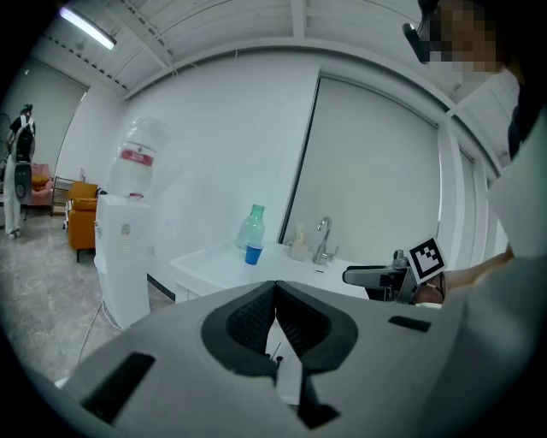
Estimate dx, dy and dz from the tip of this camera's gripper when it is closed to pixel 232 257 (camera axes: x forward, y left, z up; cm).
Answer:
(38.5, 17.8, -10.7)

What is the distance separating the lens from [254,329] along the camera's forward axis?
0.072 metres

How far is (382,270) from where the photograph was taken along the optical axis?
17.0 centimetres

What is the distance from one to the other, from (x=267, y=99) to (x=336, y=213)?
1.033 metres

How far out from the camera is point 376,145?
83.3 centimetres

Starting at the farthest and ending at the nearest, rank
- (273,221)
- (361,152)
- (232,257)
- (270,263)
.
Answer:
(361,152)
(273,221)
(270,263)
(232,257)

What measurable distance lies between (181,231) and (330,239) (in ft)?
3.660

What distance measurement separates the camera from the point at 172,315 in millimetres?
49

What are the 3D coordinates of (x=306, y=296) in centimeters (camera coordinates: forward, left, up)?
(7.9, -2.2, -5.3)

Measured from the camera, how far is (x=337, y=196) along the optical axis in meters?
0.864

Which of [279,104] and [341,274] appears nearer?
[341,274]

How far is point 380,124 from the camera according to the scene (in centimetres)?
83.0

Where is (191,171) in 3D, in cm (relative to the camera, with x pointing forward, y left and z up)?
(88.0, 65.2, 36.8)

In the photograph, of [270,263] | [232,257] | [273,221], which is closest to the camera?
[232,257]

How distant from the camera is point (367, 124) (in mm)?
846

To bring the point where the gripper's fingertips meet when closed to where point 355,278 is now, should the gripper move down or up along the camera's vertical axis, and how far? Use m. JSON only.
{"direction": "down", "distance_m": 0.053}

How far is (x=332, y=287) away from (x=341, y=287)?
0.051 meters

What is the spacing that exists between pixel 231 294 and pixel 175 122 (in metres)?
1.673

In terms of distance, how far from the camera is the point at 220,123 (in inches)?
33.78

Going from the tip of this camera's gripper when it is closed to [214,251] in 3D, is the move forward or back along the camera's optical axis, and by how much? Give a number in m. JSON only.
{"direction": "forward", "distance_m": 0.370}

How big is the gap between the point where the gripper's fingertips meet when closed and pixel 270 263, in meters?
0.462

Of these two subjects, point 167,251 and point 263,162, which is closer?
point 263,162

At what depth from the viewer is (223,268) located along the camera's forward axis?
383mm

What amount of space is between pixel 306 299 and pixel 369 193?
1058mm

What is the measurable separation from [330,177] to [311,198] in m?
0.213

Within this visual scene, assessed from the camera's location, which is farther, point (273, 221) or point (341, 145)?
point (341, 145)

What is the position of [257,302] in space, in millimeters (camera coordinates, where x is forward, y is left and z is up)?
(78, 11, -57)
